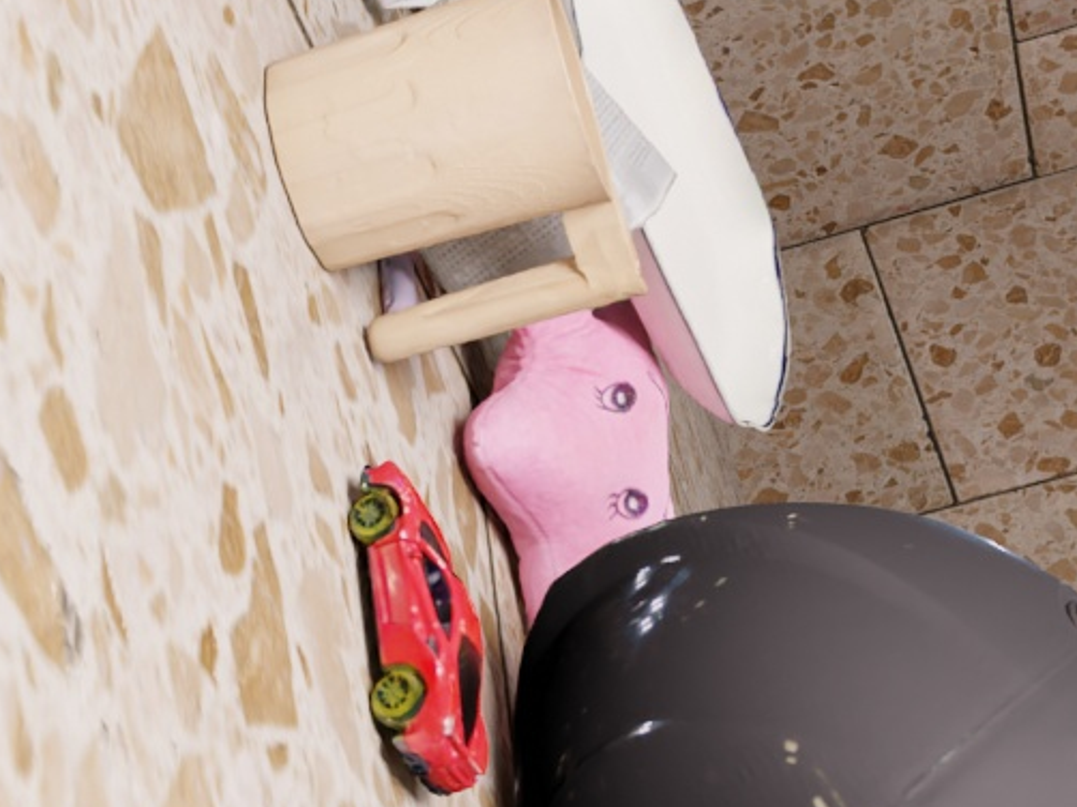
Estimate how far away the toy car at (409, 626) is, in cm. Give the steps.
Opposite edges: (398, 467), (436, 793)
Actual size ≈ 10.3 cm
Size in pixels = √((436 - 398)² + (793 - 467)²) = 328 px
Focal length ≈ 1970 px
Depth = focal length · actual size / size in pixels = 1970 · 10.3 / 328 = 61.9 cm
